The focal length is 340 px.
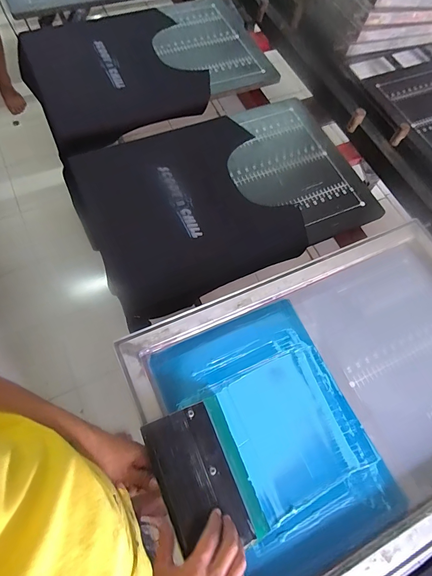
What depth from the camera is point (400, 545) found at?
47.4 centimetres

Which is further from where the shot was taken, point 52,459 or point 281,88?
point 281,88

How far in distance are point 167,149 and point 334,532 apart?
2.563 ft

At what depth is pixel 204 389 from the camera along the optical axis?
0.56 meters

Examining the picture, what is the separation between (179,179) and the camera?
2.453ft

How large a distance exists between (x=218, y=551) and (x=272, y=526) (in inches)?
4.54

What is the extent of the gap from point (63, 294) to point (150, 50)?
1131 mm

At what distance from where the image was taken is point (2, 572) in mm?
227

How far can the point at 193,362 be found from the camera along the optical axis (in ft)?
1.91

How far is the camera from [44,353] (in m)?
1.59

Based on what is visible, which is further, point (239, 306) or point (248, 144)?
point (248, 144)

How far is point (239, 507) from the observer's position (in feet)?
1.59

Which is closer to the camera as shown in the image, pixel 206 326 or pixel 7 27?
pixel 206 326

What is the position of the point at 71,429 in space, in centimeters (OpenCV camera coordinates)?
(-20.2, 19.8, 46.9)

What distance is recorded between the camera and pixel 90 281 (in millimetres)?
1641

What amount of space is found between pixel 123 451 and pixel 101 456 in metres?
0.03

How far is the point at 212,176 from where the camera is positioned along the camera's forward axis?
75.3 centimetres

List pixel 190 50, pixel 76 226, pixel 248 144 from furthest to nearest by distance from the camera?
pixel 76 226 → pixel 190 50 → pixel 248 144

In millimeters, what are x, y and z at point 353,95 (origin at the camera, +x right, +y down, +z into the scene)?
(384, -540, 940)

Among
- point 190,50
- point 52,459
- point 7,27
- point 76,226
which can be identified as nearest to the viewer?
point 52,459

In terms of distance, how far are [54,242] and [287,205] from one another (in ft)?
4.08

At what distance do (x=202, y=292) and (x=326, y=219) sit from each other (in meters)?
0.31

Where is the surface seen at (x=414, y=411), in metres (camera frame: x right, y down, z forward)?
(0.339, 0.210, 0.572)
